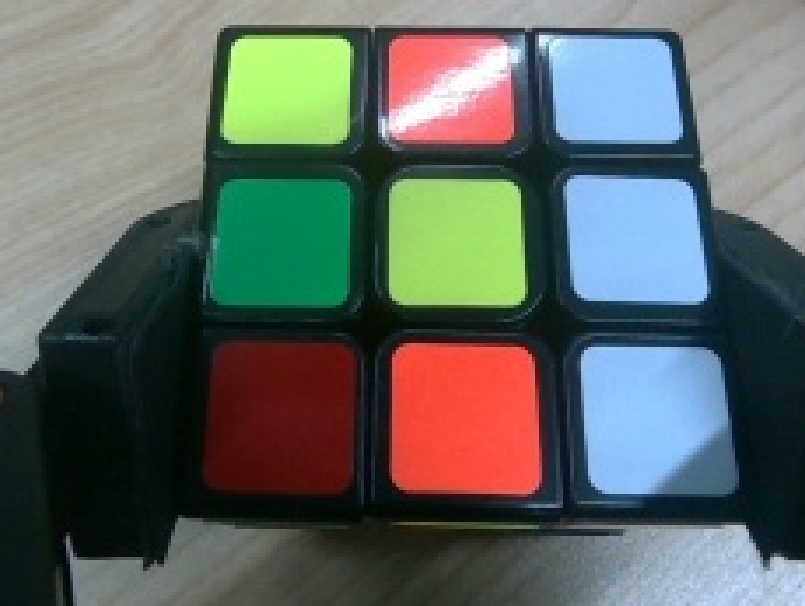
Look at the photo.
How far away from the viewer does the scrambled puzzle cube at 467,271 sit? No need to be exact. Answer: Its depth is about 9 centimeters.
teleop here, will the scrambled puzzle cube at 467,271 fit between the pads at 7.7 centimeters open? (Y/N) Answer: Y
